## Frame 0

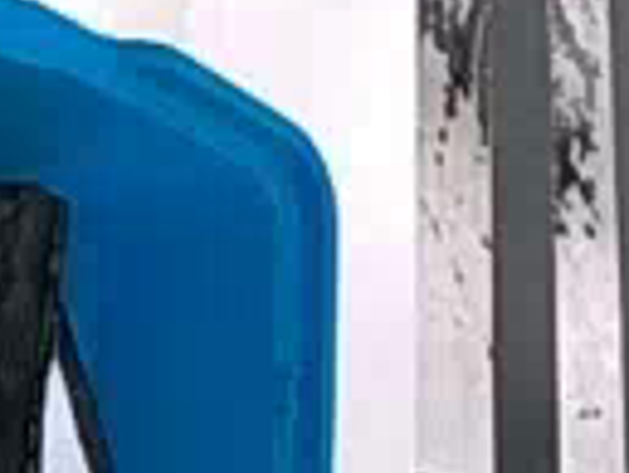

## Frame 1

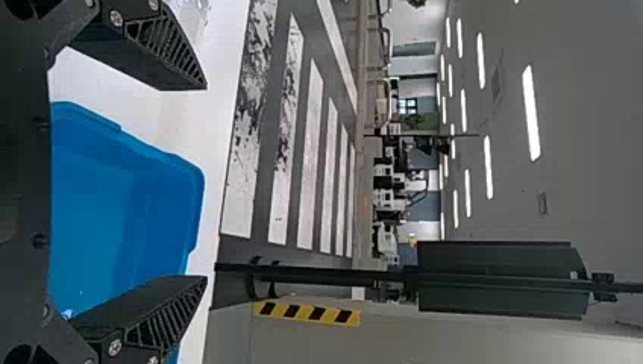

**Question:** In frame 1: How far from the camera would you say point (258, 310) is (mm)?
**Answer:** The camera is 2421mm from point (258, 310).

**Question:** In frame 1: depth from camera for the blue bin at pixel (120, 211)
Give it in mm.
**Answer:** It's roughly 438mm from the lens.

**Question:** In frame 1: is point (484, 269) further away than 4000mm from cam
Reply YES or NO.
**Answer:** NO

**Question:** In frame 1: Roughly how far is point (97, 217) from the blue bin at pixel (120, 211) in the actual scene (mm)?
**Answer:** Straight line: 34mm.

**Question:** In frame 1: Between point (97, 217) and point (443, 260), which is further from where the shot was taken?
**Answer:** Probably point (443, 260).

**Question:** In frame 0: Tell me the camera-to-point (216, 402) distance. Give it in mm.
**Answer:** The camera is 279mm from point (216, 402).

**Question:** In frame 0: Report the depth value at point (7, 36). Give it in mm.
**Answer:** 221mm or so.

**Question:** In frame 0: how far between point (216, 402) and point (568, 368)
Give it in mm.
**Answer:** Around 2385mm, point to point.

